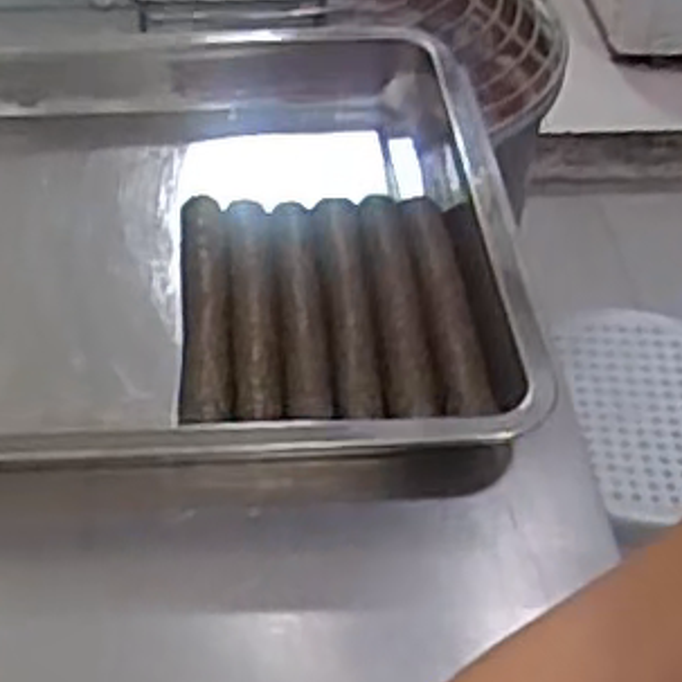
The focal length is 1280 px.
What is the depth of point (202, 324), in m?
0.750
